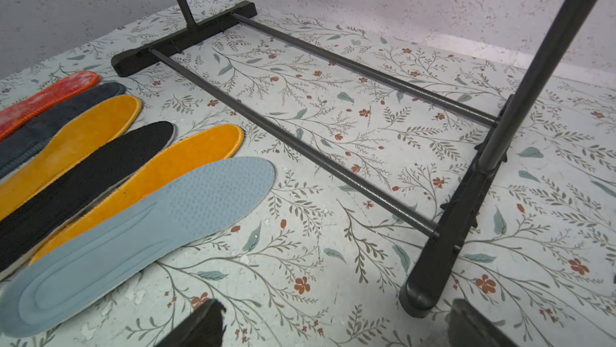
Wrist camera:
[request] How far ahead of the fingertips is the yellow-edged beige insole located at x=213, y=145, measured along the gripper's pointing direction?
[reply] 24.5 centimetres
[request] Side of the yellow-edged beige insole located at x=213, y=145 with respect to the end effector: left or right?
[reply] Left
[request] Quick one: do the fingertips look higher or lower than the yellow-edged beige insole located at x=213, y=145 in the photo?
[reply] Lower
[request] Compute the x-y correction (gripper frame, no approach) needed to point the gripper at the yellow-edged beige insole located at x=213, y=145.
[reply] 16.6 centimetres left and 2.5 centimetres down
